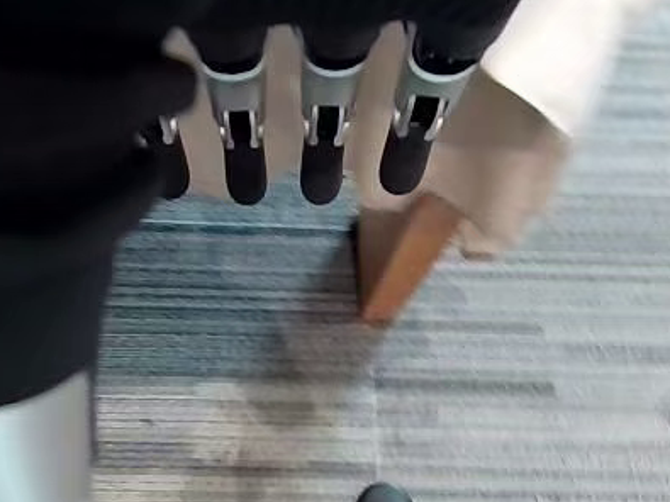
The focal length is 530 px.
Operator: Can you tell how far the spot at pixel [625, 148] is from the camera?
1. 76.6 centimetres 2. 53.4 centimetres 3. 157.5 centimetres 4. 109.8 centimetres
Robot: 1
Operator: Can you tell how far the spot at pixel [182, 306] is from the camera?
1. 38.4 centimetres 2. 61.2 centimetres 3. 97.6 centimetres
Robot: 2
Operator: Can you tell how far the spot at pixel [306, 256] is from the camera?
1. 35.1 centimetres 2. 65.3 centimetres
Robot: 2
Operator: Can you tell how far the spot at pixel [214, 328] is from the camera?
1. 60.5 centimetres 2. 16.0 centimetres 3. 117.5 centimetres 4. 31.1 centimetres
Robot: 1
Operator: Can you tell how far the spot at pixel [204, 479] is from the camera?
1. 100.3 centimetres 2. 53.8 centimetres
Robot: 2
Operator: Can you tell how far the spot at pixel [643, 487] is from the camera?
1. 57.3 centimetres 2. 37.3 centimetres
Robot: 1
